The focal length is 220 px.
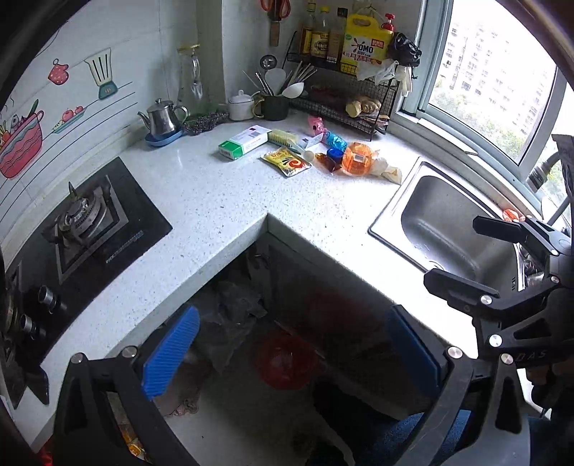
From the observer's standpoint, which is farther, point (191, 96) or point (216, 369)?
point (216, 369)

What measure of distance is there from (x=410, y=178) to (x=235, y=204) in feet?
1.374

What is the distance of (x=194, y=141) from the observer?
511 mm

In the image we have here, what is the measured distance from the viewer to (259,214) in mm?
368

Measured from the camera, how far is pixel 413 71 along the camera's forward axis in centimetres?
46.4

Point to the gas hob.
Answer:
(90,222)

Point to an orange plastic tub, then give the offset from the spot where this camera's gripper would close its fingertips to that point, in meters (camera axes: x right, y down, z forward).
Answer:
(357, 159), offset (0.140, -0.205, 0.292)

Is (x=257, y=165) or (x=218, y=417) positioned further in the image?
(x=218, y=417)

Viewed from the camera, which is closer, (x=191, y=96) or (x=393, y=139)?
(x=191, y=96)

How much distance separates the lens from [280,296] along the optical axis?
25.59 inches

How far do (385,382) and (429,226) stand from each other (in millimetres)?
561

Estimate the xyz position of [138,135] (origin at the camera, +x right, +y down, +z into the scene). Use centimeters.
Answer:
(-48.6, -33.7, 51.8)

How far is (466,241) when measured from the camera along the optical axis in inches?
21.46

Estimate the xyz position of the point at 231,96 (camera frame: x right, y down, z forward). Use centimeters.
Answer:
(-18.8, -46.1, 57.5)

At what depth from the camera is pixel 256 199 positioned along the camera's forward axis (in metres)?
0.387

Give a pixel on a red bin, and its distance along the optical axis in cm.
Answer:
(285, 360), 87.5 cm

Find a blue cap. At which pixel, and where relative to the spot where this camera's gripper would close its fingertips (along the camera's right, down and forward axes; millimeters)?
[335, 154], offset (103, -229, 332)

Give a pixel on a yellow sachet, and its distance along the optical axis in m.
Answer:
(286, 161), 0.453 m

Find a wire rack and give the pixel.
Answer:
(353, 97)

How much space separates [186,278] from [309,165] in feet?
1.097

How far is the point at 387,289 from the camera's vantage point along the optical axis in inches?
11.72

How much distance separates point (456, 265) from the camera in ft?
1.817

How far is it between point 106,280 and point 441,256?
0.837 meters
